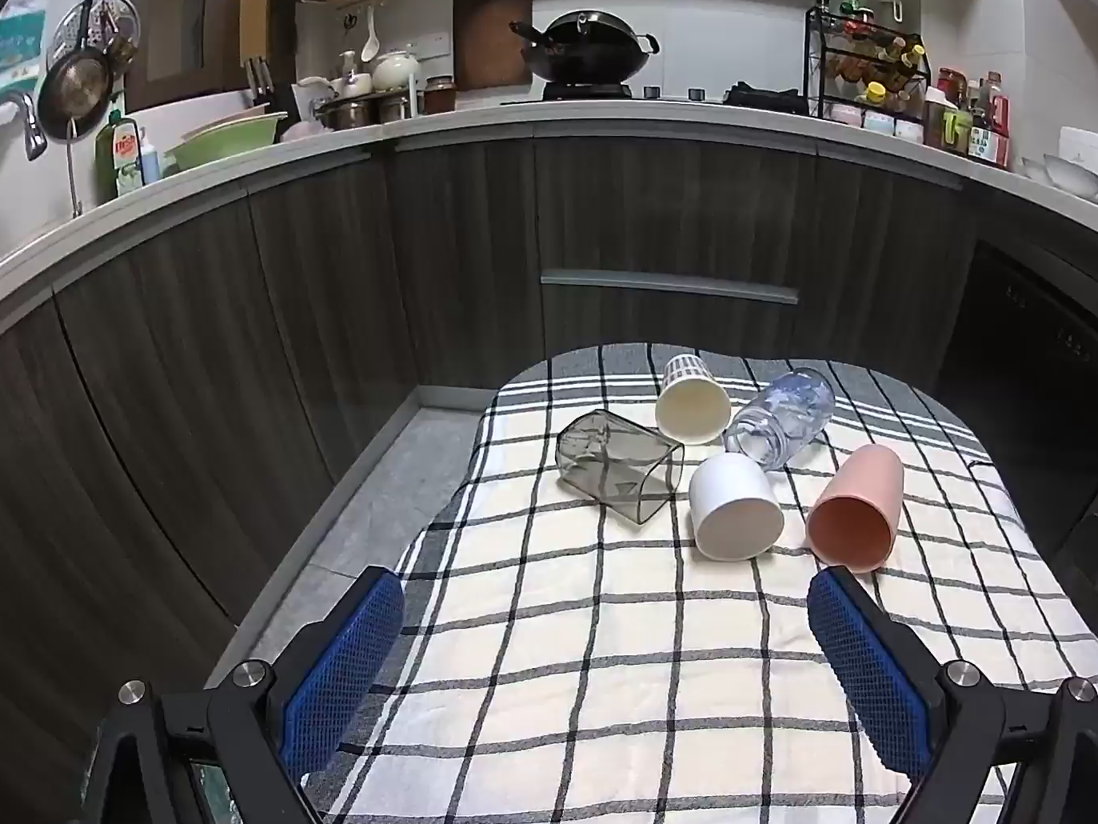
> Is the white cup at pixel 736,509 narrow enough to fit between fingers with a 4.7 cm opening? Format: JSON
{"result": false}
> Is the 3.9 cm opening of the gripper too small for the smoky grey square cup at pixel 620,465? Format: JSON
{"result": true}
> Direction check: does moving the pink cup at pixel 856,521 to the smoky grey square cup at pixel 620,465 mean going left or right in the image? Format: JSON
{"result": "left"}
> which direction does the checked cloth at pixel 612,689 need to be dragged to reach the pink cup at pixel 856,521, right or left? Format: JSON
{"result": "right"}
